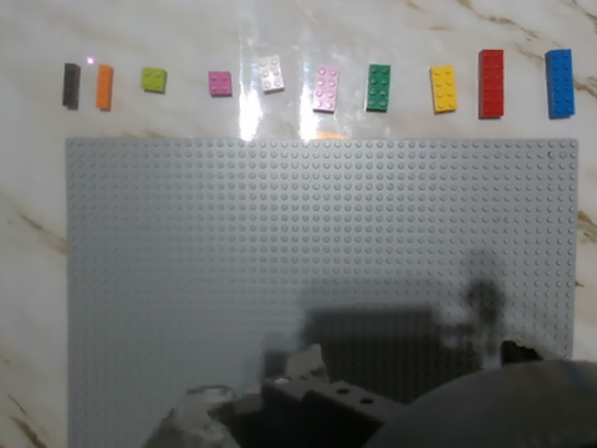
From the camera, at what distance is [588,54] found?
418 mm

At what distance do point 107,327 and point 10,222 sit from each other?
4.24 inches

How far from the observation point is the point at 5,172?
43.0cm

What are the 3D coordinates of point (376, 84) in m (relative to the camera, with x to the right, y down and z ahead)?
(0.058, -0.104, 0.417)

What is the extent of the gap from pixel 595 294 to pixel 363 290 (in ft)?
0.575

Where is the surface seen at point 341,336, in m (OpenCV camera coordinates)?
(0.032, 0.085, 0.424)

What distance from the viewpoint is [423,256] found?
0.423 m

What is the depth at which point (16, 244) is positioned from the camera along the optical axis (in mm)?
432

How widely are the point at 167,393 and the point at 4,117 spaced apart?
0.788ft

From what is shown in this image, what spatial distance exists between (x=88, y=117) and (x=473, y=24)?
0.971 feet

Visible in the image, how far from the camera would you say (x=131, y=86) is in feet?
1.403

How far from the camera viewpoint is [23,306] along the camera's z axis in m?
0.433

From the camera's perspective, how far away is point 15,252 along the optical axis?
1.417 feet

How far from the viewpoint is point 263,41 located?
1.392 feet

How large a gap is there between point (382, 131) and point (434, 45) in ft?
0.244

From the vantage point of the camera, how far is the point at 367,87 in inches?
16.62

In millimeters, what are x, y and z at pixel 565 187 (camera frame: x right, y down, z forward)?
(199, -27, 417)

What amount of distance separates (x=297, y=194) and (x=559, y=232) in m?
0.197
